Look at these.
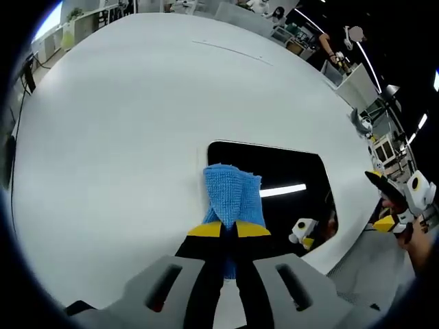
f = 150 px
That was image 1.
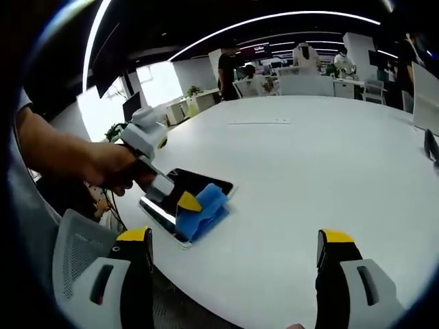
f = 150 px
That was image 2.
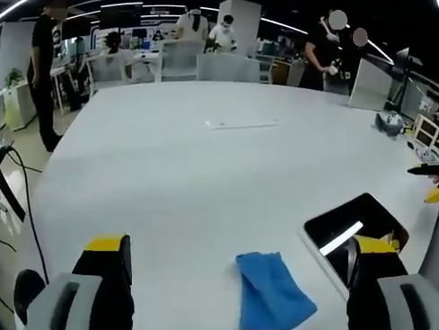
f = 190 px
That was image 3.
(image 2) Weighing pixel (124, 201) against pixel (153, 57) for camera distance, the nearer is pixel (124, 201).
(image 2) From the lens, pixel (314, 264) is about 13.1 centimetres away.
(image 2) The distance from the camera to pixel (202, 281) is 15.2 centimetres.
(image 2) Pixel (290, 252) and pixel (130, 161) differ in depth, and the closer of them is pixel (290, 252).
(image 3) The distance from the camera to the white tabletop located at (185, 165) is 41.2 centimetres.
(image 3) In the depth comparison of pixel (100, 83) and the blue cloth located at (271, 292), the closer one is the blue cloth located at (271, 292).
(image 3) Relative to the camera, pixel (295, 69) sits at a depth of 333.3 centimetres.
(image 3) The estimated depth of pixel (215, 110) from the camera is 70.0 centimetres.
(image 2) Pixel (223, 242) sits 20.1 centimetres from the camera.
